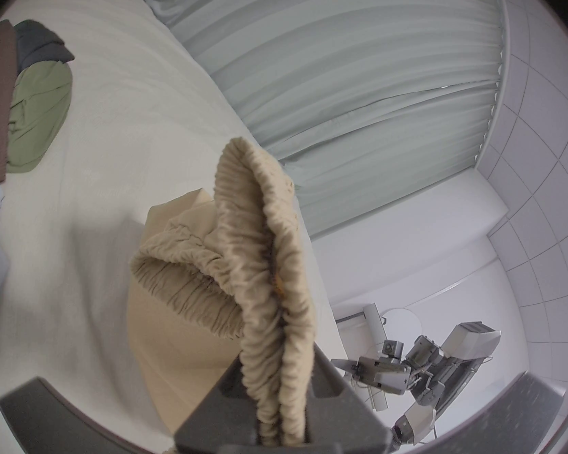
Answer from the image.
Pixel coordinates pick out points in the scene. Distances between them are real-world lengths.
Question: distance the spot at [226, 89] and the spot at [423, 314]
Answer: about 127.6 in

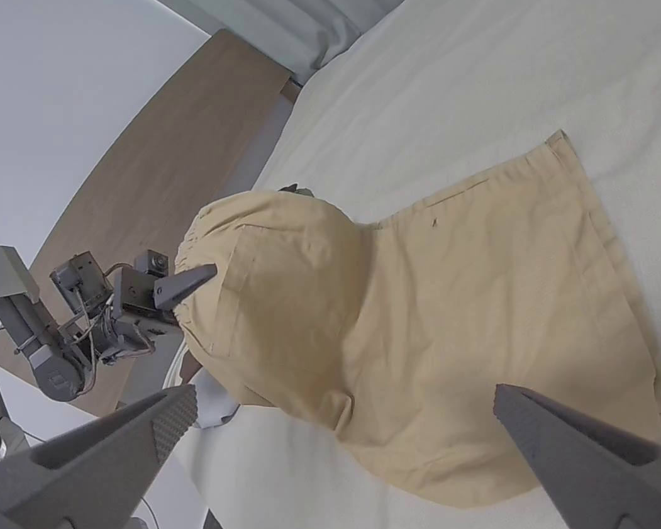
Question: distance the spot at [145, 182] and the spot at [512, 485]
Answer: about 44.8 in

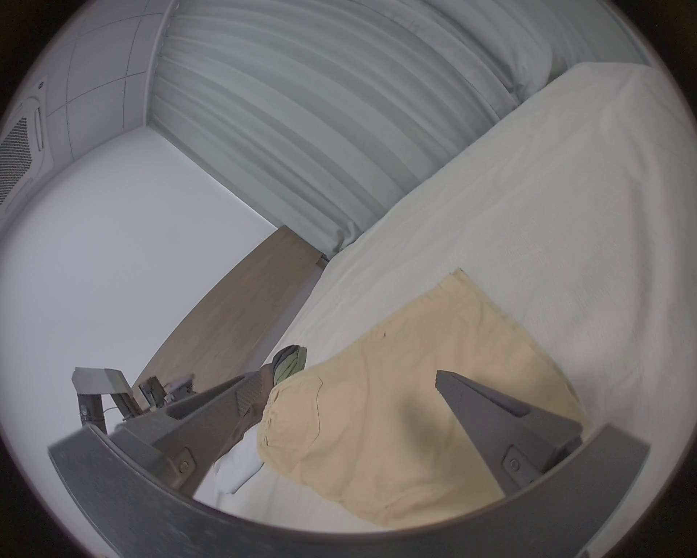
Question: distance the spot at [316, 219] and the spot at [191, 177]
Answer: about 44.9 in

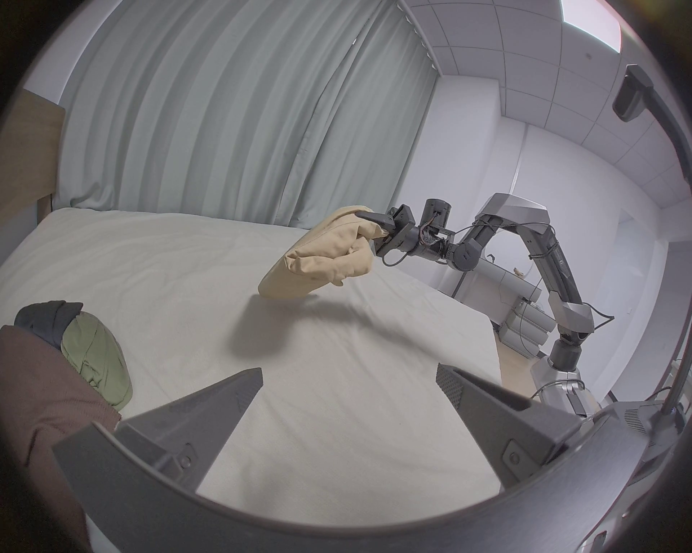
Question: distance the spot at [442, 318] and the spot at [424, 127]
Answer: about 92.1 in

